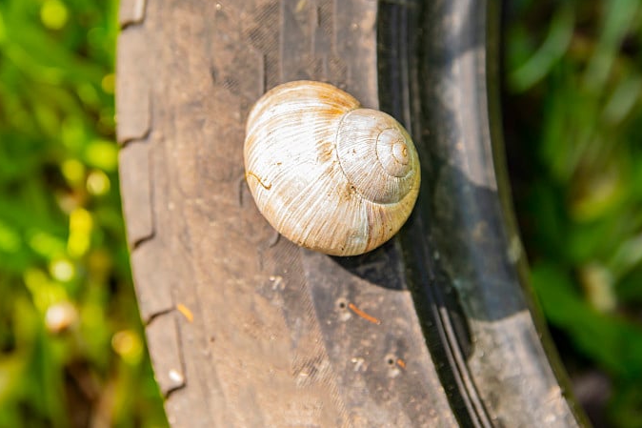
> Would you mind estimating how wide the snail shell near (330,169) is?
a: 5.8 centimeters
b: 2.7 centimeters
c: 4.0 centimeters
c
